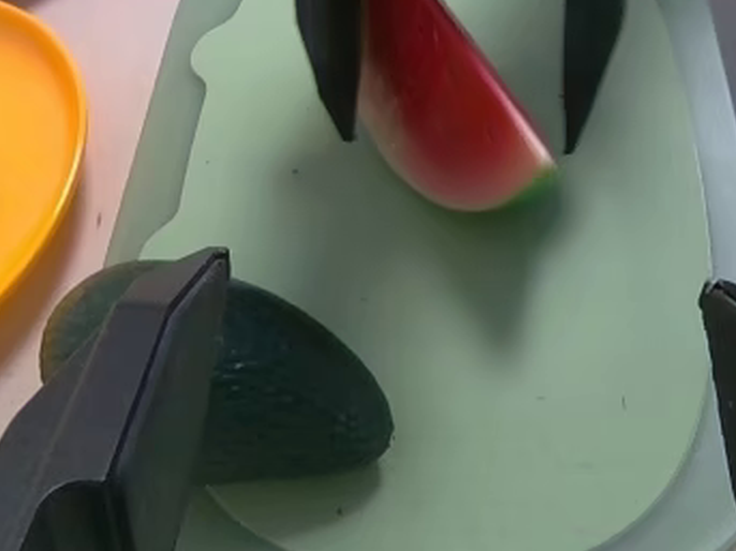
Q1. How far away from the viewer does the watermelon wedge at [438, 86] sit? A rough figure will do. Say it as you would aloud.
A1. Twenty-six centimetres

Q2. Please compute the straight-line distance between the watermelon wedge at [438, 86] and the point at [277, 189]. A rough figure will do. Say it as you would aloud.
A2. Seven centimetres

Q3. Where along the depth axis is the point at [726, 356], counting from the camera? A rough figure will do. Say it as you would aloud.
A3. Twelve centimetres

Q4. Please estimate how far the point at [726, 356] lies from the point at [692, 123]. A rough figure will do. Say it as you would aloud.
A4. Nineteen centimetres

Q5. What's the distance to the point at [692, 123] from the camera position? A rough figure will do. Say it as you would aloud.
A5. Twenty-nine centimetres

